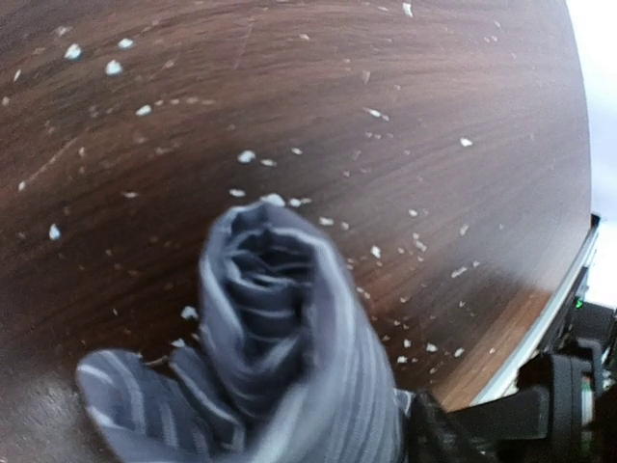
**Please compare the tight roll at (284, 318) and the spot at (551, 315) and say which is nearer to the camera.**
The tight roll at (284, 318).

**What depth would a depth sensor at the camera report for the spot at (264, 258)?**
8.8 centimetres.

**If you stretched a string from the tight roll at (284, 318) straight to the spot at (264, 258), how long would it be?**
1.7 centimetres.

**Along the viewing direction, how far away is the spot at (145, 274)?**
7.6 centimetres.

**Is the gap between the camera and the spot at (265, 236) smaller than 20 centimetres? (Y/N)**
Y.

**For this image, determine the depth of the spot at (78, 223).**
6.4 centimetres.

**Of the two, the spot at (523, 116) and the spot at (579, 311), which one is farther back?**
The spot at (579, 311).

**need distance the spot at (265, 236) to the spot at (551, 315)**
34.8 centimetres.

